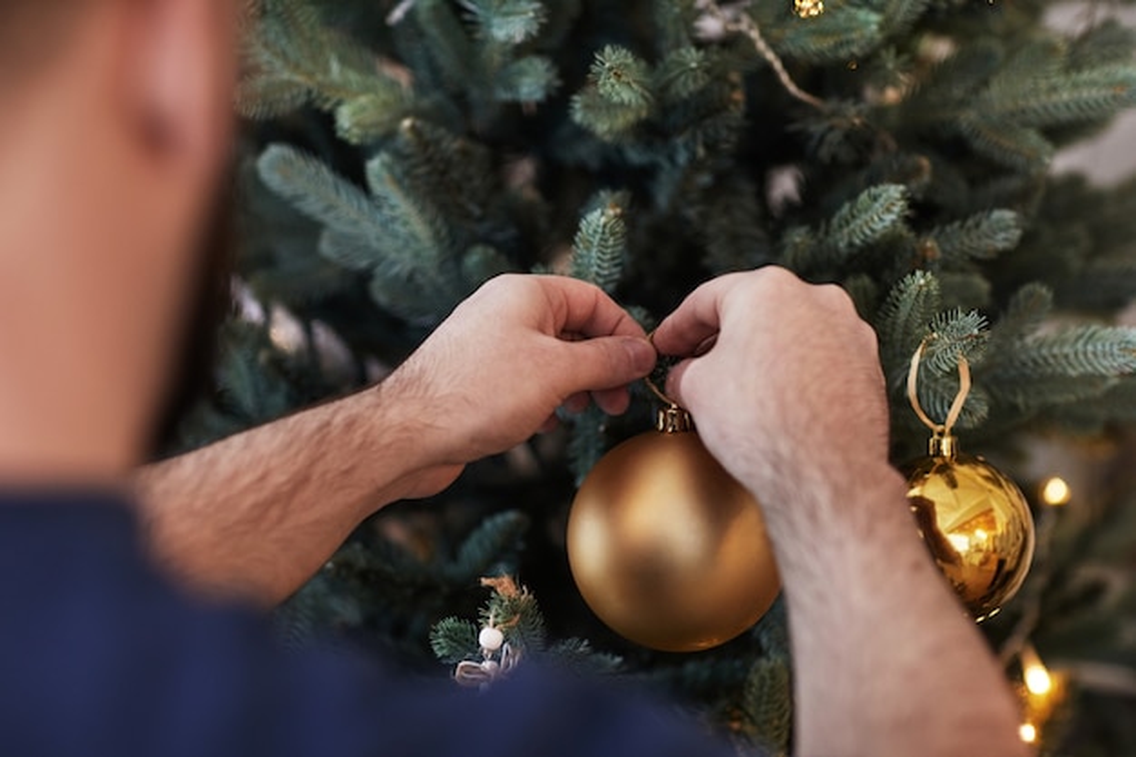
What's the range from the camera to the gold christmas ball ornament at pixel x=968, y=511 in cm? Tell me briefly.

83.1 centimeters or so.

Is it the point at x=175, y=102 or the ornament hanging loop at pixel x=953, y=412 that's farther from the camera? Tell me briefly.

It would be the ornament hanging loop at pixel x=953, y=412.

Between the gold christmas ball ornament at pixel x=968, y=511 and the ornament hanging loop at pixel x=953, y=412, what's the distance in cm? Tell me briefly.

Close to 4.7 centimeters.

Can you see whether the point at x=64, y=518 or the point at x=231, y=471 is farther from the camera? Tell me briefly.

The more distant is the point at x=231, y=471.

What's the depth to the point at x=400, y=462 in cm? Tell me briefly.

About 85.8 centimeters.

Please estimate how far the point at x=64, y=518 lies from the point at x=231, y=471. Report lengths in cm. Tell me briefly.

roughly 29.1 centimeters

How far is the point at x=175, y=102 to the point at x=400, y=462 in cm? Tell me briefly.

approx 30.4 centimeters

